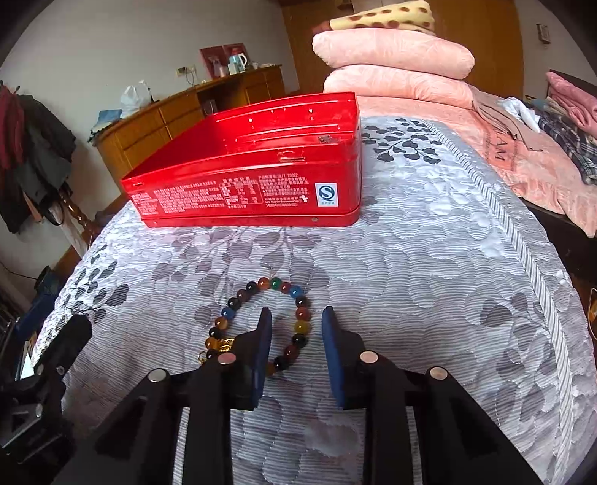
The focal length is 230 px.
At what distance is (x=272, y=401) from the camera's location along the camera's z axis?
94mm

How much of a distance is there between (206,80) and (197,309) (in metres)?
2.680

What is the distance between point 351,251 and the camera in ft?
0.514

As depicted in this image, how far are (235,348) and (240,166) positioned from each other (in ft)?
0.402

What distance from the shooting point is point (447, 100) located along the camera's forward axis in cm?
64.0

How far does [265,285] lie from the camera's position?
14.7 cm

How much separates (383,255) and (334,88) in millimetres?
939

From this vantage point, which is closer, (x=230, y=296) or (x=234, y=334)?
(x=234, y=334)

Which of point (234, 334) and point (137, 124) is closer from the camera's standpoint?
point (234, 334)

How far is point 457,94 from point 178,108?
5.709 feet

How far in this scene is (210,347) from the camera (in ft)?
0.377

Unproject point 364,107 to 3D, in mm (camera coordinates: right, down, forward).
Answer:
(227, -467, 685)

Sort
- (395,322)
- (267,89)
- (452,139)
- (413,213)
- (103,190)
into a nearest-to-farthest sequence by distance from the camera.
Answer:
(395,322) < (413,213) < (452,139) < (103,190) < (267,89)

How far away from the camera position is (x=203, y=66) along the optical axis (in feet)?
5.978

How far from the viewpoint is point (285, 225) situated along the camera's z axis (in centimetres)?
18.9

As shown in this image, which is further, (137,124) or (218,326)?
(137,124)

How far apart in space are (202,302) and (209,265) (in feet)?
0.113

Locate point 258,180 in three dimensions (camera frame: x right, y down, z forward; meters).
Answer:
(-0.029, -0.045, 0.163)

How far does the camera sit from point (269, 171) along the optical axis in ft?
0.512

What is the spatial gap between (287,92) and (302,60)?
72.6 centimetres

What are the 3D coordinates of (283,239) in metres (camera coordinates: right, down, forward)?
(-0.011, -0.003, 0.179)

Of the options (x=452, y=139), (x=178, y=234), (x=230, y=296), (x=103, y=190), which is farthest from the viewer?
(x=103, y=190)

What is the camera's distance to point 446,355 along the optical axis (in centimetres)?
9.2
